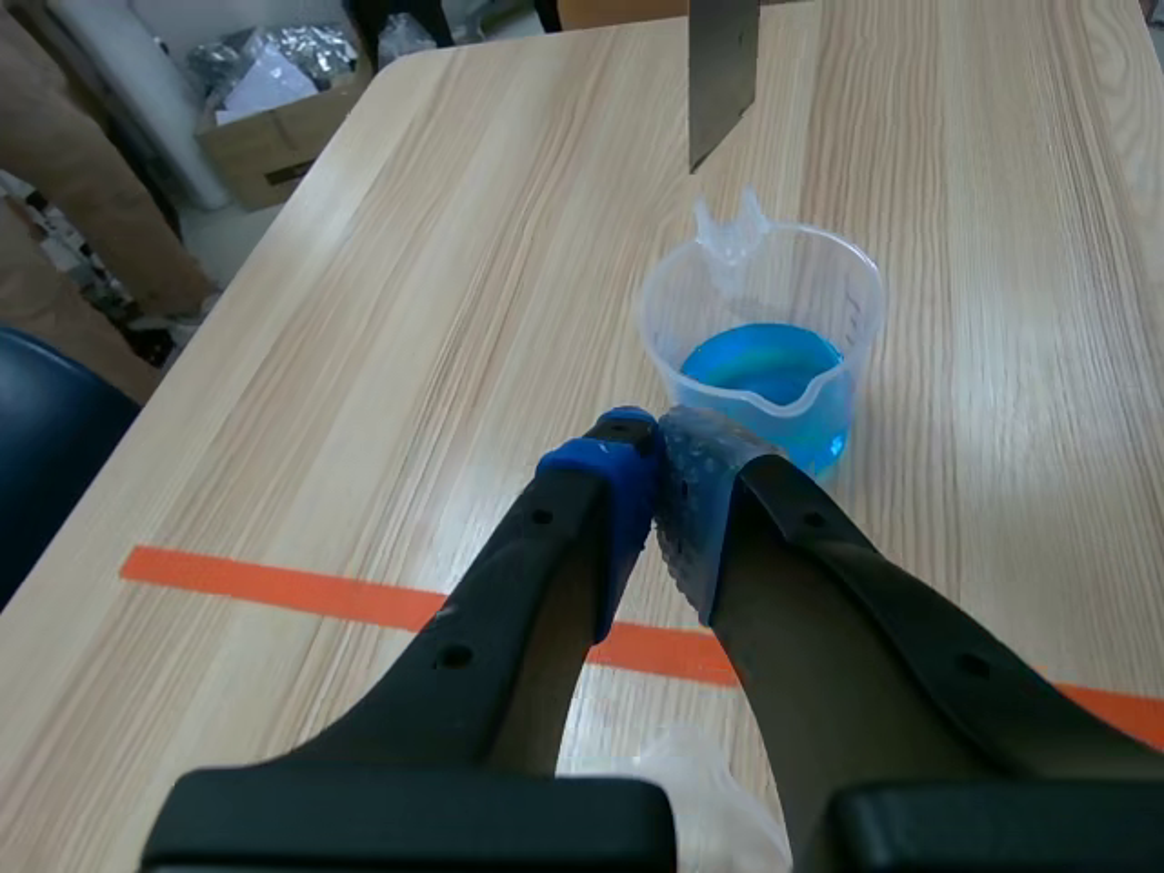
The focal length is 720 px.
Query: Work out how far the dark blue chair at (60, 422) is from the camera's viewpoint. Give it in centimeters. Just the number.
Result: 48.7
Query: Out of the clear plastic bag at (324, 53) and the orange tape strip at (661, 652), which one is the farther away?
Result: clear plastic bag
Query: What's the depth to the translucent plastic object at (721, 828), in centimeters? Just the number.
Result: 24.8
